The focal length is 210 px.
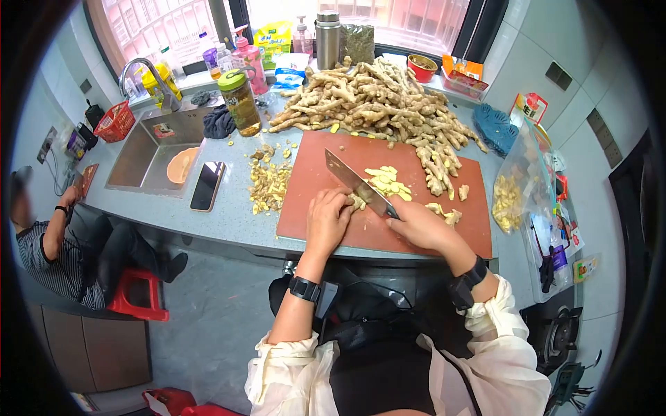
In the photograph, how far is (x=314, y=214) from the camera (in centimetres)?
41.0

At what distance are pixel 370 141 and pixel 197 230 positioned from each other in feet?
1.667

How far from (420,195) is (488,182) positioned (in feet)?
0.868

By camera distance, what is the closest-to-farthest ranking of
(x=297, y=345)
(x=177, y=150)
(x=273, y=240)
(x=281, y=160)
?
(x=297, y=345), (x=273, y=240), (x=281, y=160), (x=177, y=150)

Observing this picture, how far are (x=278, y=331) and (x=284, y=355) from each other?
0.151 ft

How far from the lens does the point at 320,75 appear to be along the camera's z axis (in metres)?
0.561

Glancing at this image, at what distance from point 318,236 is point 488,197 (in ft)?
1.618

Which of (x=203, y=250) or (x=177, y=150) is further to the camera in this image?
(x=203, y=250)

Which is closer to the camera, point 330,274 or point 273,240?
point 273,240

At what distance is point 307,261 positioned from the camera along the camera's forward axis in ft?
1.260

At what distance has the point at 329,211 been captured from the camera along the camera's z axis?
39.6 centimetres

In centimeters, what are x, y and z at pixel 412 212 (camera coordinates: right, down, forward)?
(12.9, 1.6, 33.6)

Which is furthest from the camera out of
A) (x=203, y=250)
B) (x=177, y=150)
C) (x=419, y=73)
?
(x=203, y=250)

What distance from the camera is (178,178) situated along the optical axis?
73.9cm

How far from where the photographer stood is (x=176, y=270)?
3.716 feet

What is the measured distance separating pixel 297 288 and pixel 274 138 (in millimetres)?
412

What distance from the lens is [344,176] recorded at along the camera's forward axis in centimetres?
50.4

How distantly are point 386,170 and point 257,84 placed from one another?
20.64 inches

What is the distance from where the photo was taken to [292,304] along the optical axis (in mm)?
343

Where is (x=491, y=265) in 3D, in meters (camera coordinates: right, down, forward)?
(0.437, 0.174, 0.452)

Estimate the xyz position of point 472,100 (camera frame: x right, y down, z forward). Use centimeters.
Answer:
(55.2, -41.1, 64.1)

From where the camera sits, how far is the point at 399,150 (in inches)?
21.16

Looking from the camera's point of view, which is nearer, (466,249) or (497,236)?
(466,249)
